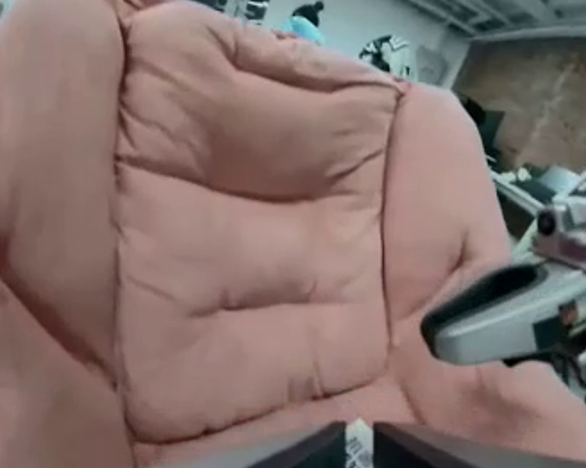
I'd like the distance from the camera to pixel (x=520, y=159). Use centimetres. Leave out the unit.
218.6
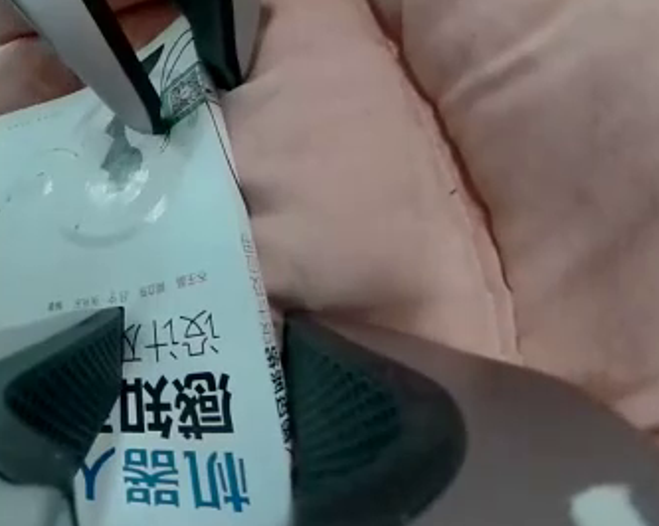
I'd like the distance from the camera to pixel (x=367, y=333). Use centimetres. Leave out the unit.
8.4
